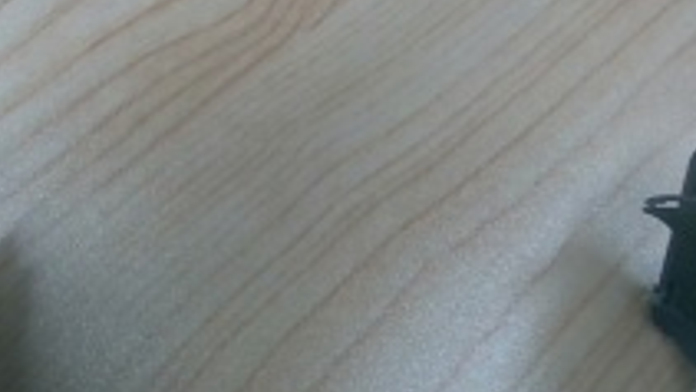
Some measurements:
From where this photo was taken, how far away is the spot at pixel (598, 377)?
10.1 centimeters.
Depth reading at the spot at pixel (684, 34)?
12.3 centimeters.
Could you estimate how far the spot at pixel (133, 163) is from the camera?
10.3 centimeters.
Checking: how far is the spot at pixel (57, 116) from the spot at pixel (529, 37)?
7.5 centimeters.
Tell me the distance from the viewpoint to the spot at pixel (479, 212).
10.7 centimeters.
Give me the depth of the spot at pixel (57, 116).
10.4 centimeters.
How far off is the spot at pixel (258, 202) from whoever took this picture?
10.3 centimeters.
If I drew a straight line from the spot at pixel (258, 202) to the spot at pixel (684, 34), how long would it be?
7.5 centimeters.
